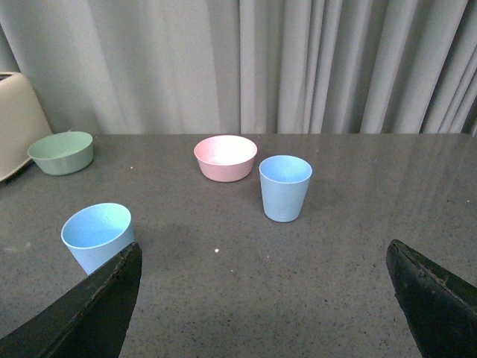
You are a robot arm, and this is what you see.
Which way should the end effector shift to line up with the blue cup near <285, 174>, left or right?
right
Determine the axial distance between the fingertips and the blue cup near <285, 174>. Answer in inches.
13.6 inches
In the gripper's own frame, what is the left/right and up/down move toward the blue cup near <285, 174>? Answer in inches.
2.6 inches right and 6.3 inches down
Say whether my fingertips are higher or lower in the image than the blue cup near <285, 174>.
lower
